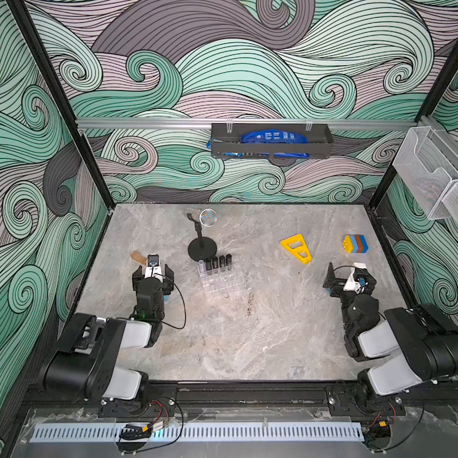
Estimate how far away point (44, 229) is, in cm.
83.9
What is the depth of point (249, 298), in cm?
94.7
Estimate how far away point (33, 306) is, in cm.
79.0
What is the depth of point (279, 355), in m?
0.831
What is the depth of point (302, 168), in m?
1.148
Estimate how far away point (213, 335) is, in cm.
86.1
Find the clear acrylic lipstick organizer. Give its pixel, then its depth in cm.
(215, 282), 95.6 cm
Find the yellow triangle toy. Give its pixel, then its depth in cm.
(297, 250), 105.7 cm
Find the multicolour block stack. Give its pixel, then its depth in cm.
(351, 244), 107.1 cm
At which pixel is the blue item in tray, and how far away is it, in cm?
(271, 135), 94.5 cm
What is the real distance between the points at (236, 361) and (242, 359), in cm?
1.7
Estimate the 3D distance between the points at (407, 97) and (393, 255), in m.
0.590
